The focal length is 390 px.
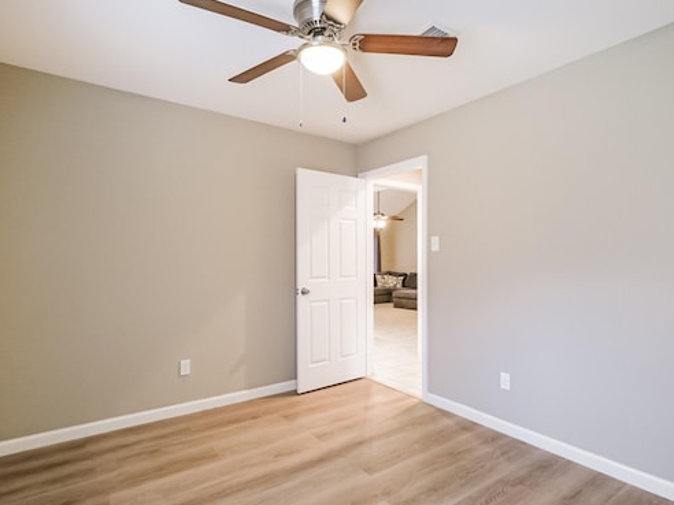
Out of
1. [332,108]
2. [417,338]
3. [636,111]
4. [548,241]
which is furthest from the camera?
[417,338]

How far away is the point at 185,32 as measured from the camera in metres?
2.13

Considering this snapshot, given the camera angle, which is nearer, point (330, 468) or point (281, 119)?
point (330, 468)

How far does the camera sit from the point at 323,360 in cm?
364

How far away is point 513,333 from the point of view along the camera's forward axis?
267cm

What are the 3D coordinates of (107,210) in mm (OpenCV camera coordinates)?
(-1630, -299, 2787)

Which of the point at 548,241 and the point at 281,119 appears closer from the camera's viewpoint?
the point at 548,241

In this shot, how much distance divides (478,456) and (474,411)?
0.55 m

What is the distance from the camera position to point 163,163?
3015 millimetres

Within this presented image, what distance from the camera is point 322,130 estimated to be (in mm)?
3700

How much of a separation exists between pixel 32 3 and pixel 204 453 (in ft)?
8.59

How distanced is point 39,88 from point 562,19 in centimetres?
316

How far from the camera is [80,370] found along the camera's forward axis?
268 centimetres

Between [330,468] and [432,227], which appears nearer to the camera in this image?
[330,468]

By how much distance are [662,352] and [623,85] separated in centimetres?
148

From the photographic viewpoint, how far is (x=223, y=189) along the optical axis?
3.28 meters

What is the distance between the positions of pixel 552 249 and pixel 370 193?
78.7 inches

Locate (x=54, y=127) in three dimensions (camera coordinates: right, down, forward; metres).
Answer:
(-1.88, -0.83, 2.63)

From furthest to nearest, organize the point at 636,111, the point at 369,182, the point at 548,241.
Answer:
the point at 369,182
the point at 548,241
the point at 636,111

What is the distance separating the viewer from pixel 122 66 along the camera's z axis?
2.51m

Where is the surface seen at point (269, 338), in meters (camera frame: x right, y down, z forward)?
(-0.61, 0.79, 3.50)

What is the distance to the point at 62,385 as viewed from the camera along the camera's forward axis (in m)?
2.62

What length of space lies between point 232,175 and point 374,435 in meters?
2.35
